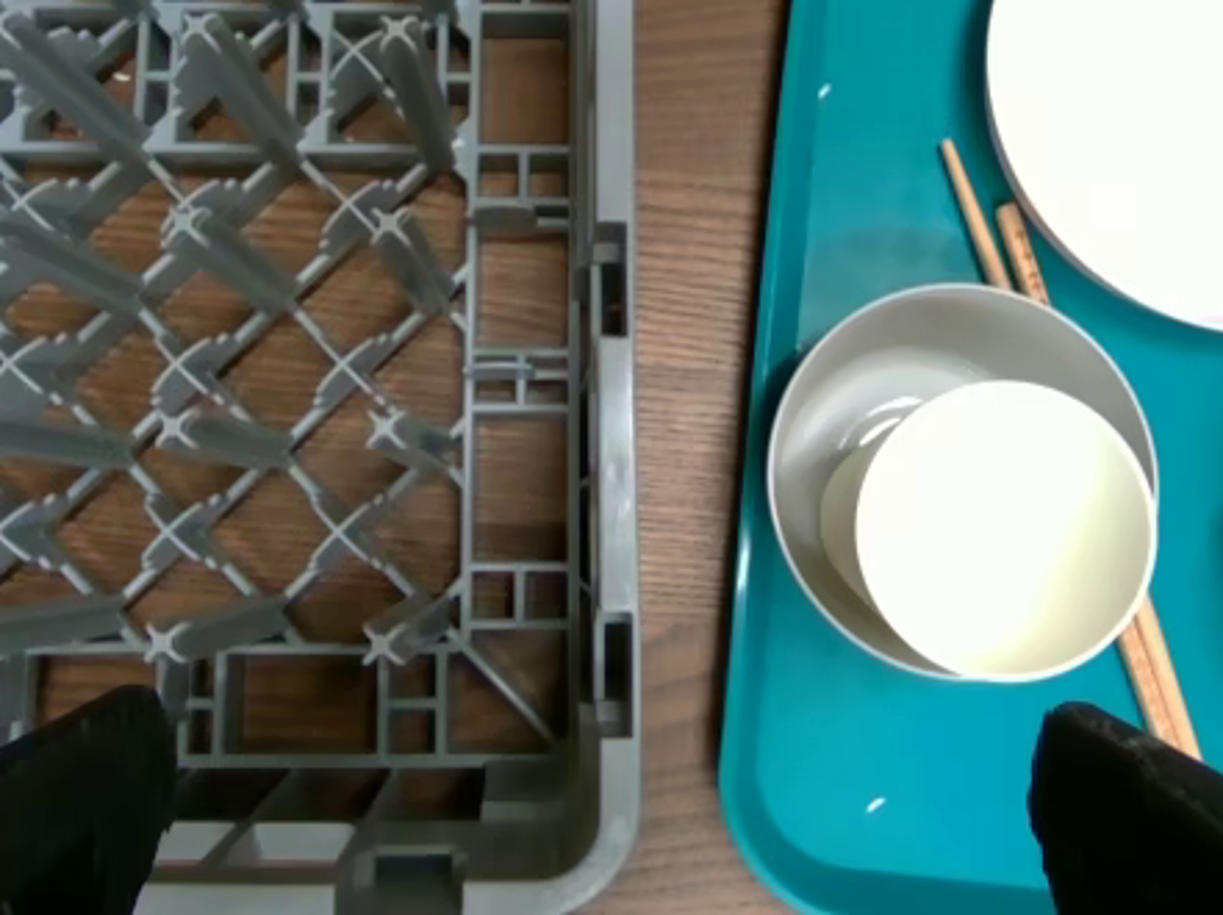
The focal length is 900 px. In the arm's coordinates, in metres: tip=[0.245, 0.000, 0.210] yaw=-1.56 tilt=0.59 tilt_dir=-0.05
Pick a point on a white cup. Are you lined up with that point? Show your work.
White cup: at (1008, 528)
Spot straight below the gripper: (577, 606)
Offset right in the image ≈ 0.111 m
Offset up in the image ≈ 0.025 m
Image right, in the arm's axes = (cos(yaw), sin(yaw)) = (cos(-1.56), sin(-1.56)) = (0.011, -1.000)
Image up, in the arm's axes = (-sin(yaw), cos(yaw)) = (1.000, 0.011)
Move = offset right * image right + offset up * image up = 0.111 * (0.011, -1.000) + 0.025 * (1.000, 0.011) = (0.026, -0.111) m
New position = tip + move = (0.245, 0.000) + (0.026, -0.111) = (0.271, -0.111) m
Length of the move = sqrt(0.026^2 + (-0.111)^2) = 0.114 m
Lined up (within 0.02 m)? 0.114 >= 0.02, so no
